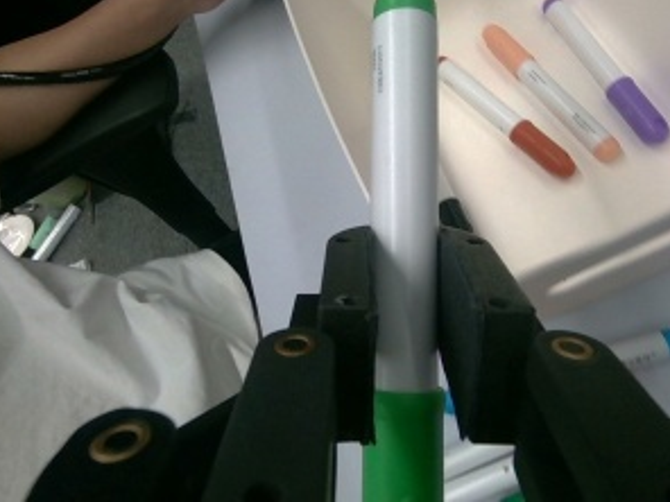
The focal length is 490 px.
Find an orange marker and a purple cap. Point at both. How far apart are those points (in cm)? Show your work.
Orange marker: pixel (600, 143), depth ≈ 29.8 cm
Purple cap: pixel (646, 123), depth ≈ 29.3 cm
Gap in the image plane ≈ 2.7 cm
Depth gap = 29.8 - 29.3 = 0.5 cm
Straight-line distance = sqrt(gap in the image plane^2 + depth gap^2) = sqrt(2.7^2 + 0.5^2) = 2.7 cm
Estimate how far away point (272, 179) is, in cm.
40.8
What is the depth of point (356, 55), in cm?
34.1
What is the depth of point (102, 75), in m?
0.44
